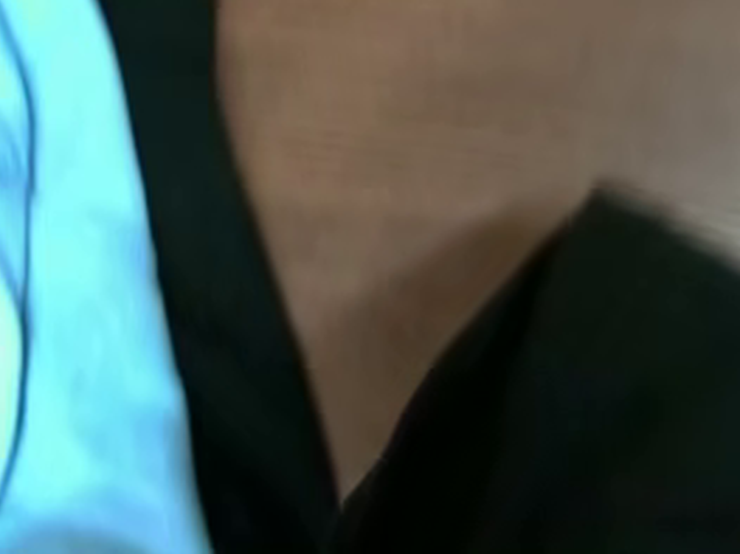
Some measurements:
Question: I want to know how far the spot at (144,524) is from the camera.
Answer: 25.7 centimetres from the camera.

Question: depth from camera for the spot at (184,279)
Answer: Close to 27.7 centimetres.

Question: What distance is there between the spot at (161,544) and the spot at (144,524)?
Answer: I get 0.7 centimetres.

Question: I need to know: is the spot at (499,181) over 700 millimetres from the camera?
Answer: No

